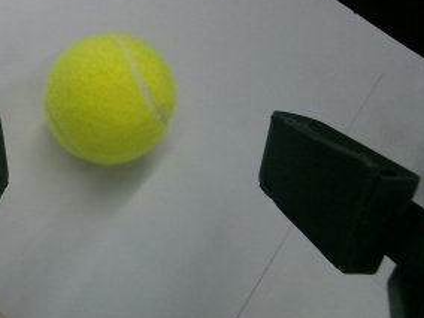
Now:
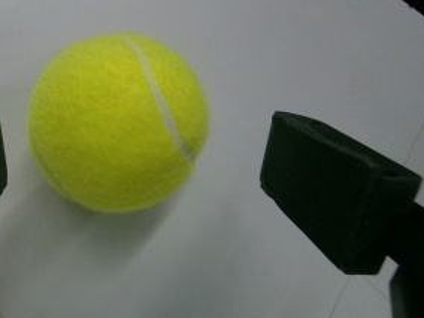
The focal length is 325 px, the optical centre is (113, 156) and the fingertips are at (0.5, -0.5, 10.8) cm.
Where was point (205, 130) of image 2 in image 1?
[171, 99]
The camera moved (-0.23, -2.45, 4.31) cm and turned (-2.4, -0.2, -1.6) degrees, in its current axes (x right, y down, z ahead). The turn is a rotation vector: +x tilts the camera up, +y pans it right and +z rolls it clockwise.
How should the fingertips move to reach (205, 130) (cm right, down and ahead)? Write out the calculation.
Match in image 1: (171, 99)
Lens distortion: small
Without the rotation = (171, 99) rotated by (2.4, 0.2, 1.6) degrees = (174, 86)
Disparity in y = 86 − 130 = -44 px
Pixels from centre = 86 − 156 = -70 px
Depth = (focal length × move down − pixels from centre × move ahead) / disparity = (325 × (-2.45) − (-70) × 4.31) / (-44) = (-796.25 − (-301.7)) / (-44) = -494.55 / (-44) = 11.2 cm
Right of the camera = (x − centre x) × depth / focal length = (205 − 113) × 11.2 / 325 = 3.2 cm
Down from the camera = (y − centre y) × depth / focal length = (130 − 156) × 11.2 / 325 = -0.9 cm
From the fingertips = (right, down, depth) − fingertips = (3.2, -0.9, 11.2) − (0.5, -0.5, 10.8) = (2.7, -0.4, 0.4) cm
Between the fingers? maybe
